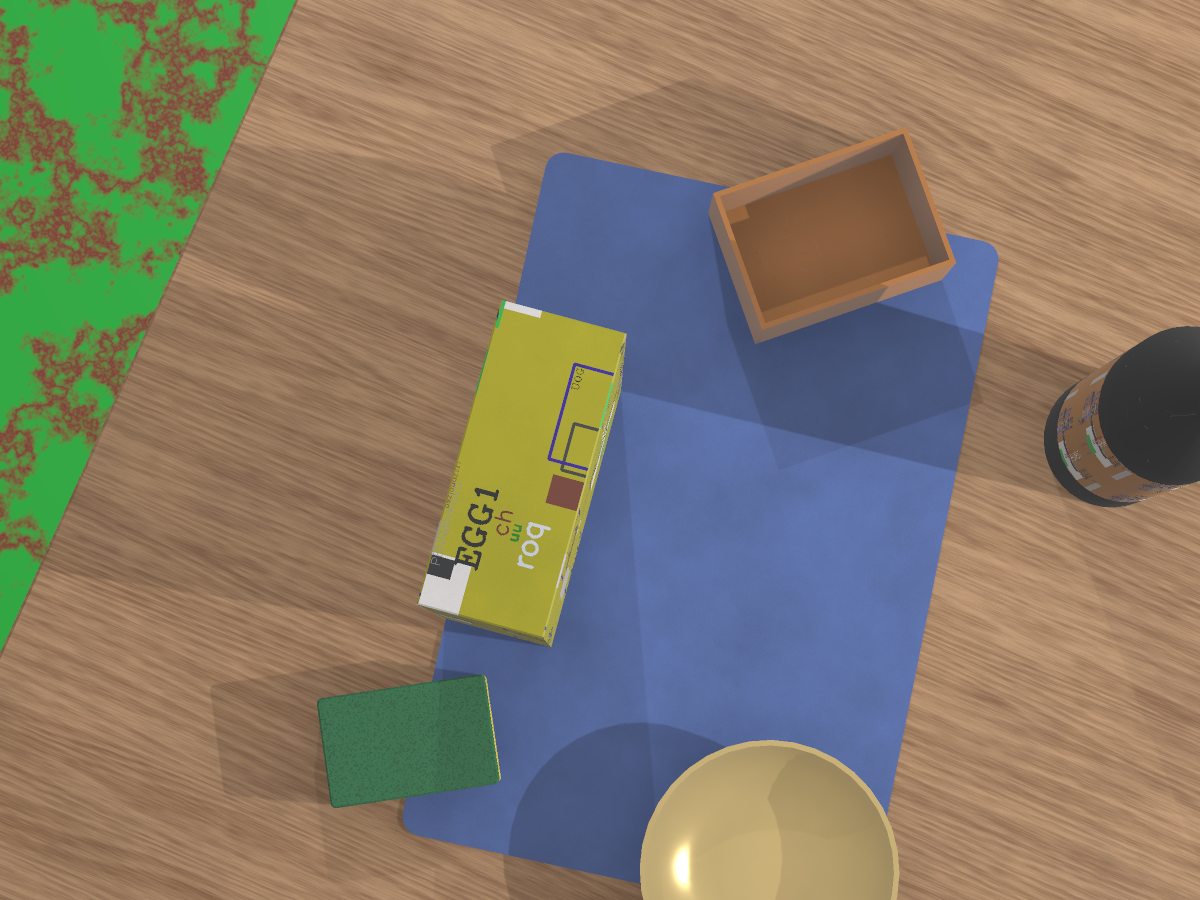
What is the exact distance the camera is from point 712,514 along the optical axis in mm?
1385

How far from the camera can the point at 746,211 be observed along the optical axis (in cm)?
139.9

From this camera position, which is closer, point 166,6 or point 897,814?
point 897,814

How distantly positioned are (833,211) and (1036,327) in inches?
5.25

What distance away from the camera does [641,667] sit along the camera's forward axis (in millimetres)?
1377

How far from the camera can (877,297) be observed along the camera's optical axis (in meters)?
1.376

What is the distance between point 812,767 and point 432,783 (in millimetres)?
209

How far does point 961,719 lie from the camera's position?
137.6 centimetres

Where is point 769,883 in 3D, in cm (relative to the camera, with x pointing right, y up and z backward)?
(9.4, -24.1, -136.1)

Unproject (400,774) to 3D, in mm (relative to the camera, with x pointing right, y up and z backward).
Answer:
(-110, -178, -1345)

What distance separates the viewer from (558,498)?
1.159m

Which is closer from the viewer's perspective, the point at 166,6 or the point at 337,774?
the point at 337,774

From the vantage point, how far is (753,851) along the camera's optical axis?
136.3 centimetres

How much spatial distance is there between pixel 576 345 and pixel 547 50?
1.004 feet

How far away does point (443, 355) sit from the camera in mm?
1395

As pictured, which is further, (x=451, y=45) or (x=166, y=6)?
(x=166, y=6)

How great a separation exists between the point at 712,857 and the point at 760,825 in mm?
32

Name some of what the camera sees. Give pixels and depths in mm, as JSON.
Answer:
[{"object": "box", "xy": [525, 474], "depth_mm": 1160}, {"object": "bin", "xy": [831, 235], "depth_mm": 1398}]
